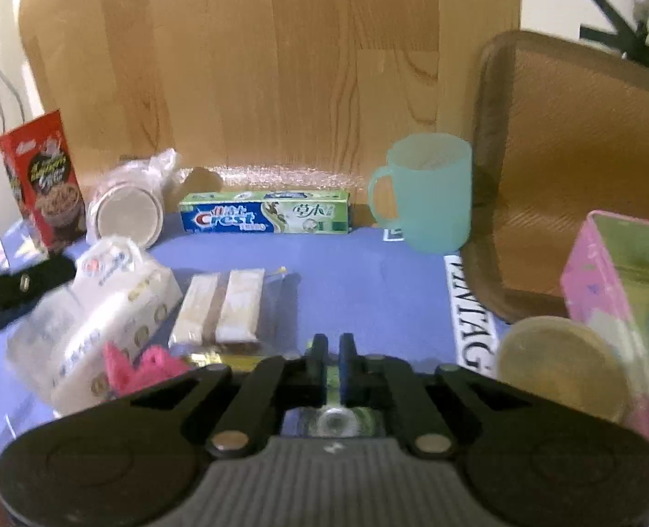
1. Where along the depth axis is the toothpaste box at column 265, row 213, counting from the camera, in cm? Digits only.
36.7
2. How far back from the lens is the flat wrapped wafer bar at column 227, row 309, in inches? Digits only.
9.2
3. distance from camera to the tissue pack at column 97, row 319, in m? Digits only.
0.207
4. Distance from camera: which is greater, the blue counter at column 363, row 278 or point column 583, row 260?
blue counter at column 363, row 278
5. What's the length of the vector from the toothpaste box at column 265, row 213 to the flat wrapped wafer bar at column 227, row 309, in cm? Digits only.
15.9
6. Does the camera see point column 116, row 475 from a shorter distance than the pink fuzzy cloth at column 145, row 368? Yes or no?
yes
